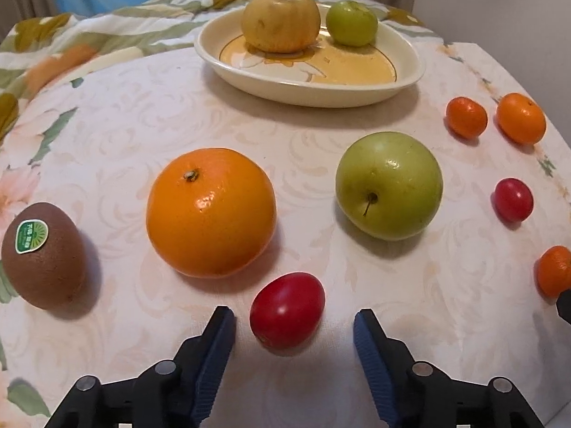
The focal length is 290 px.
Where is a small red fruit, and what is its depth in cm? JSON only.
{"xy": [287, 311], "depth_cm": 10.4}
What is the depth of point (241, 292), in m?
0.131
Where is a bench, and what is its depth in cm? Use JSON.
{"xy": [297, 421], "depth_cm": 10.7}
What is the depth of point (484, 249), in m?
0.153
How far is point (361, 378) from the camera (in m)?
0.117
